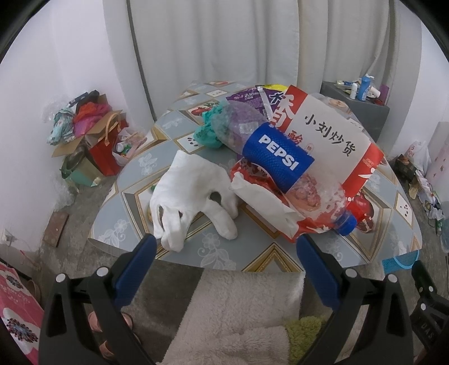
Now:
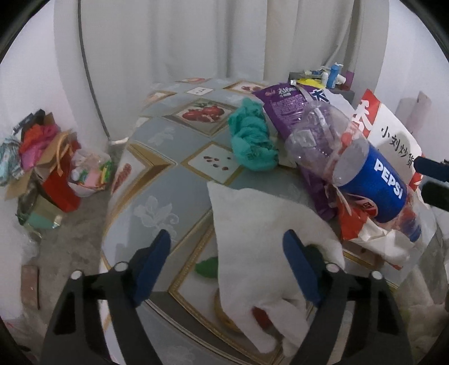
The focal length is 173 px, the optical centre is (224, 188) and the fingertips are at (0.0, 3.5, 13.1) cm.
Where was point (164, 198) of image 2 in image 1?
[155, 155]
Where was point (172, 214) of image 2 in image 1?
[155, 162]
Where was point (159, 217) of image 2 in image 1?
[148, 163]
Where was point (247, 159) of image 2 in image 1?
[196, 136]
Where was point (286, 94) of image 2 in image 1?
[250, 97]
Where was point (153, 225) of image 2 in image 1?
[144, 166]
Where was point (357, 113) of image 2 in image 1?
[280, 105]
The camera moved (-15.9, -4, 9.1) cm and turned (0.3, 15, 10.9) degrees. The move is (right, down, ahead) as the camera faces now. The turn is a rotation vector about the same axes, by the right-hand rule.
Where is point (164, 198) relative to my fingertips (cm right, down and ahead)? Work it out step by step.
Same point in image 1: (155, 155)
Lens distortion: too large to triangulate
Depth by eye ≈ 18.1 cm
Right of the camera ≈ -6.6 cm
Down from the camera ≈ 1.1 cm
From the fingertips = (right, down, depth) - fingertips = (-6.6, 1.1, 18.1) - (0.0, 3.5, 13.1) = (-6.6, -2.4, 5.0) cm
Between the fingers? no
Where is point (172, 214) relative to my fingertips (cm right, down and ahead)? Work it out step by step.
Same point in image 1: (155, 162)
Lens distortion: too large to triangulate
Depth by eye ≈ 17.0 cm
Right of the camera ≈ -5.3 cm
Down from the camera ≈ 2.6 cm
From the fingertips = (right, down, depth) - fingertips = (-5.3, 2.6, 17.0) - (0.0, 3.5, 13.1) = (-5.3, -0.9, 3.9) cm
Between the fingers? no
